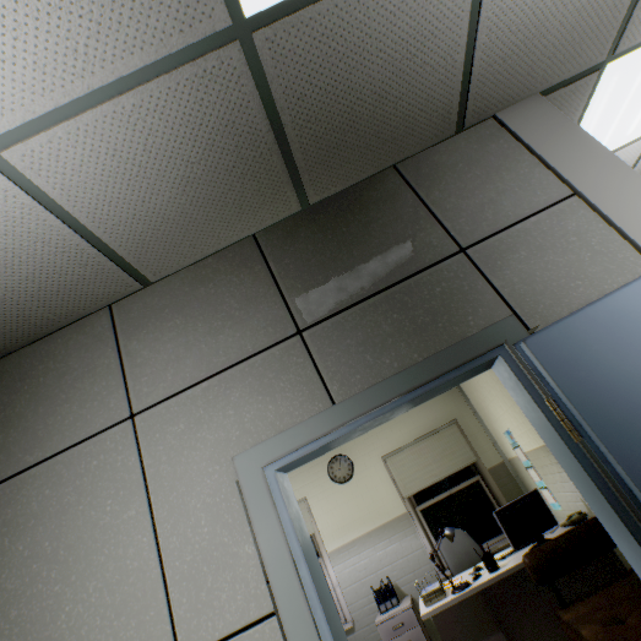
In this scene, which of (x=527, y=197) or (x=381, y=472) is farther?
(x=381, y=472)

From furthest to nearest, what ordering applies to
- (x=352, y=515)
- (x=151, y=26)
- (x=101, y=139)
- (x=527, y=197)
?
(x=352, y=515), (x=527, y=197), (x=101, y=139), (x=151, y=26)

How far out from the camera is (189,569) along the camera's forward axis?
1.64 meters

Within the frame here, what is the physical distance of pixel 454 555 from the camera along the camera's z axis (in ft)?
16.3

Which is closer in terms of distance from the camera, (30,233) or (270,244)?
(30,233)

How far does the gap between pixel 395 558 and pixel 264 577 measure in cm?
504

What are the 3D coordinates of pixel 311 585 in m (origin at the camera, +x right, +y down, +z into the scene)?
(-0.03, 0.99, 1.52)

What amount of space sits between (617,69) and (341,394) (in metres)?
2.63

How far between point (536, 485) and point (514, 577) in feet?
5.71

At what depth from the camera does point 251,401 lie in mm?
1867

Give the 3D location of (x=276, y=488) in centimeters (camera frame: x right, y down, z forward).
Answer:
(-18, 70, 168)

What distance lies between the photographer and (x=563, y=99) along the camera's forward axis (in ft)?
7.79

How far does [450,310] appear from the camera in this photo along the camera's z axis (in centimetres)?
184

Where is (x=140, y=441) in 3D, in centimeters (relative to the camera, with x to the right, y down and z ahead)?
(-85, 57, 190)

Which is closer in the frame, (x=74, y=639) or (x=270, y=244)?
(x=74, y=639)

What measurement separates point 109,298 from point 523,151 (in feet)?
8.02

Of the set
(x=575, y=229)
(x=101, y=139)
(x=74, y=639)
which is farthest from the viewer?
(x=575, y=229)

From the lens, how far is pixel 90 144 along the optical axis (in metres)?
1.49

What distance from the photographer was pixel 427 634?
520 centimetres

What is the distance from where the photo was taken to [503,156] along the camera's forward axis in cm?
214

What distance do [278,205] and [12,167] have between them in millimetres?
1143

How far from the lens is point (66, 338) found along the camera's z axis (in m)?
2.24

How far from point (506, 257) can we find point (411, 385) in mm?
804
